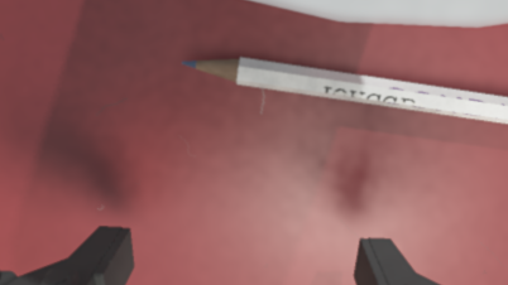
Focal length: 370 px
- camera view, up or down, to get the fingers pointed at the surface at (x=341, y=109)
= up
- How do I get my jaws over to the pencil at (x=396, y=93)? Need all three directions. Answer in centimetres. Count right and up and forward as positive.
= [4.1, 4.5, 0.9]
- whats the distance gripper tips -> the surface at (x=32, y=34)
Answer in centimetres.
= 8.3
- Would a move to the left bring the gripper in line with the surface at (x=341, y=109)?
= no
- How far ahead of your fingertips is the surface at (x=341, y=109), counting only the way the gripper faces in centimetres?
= 1.6
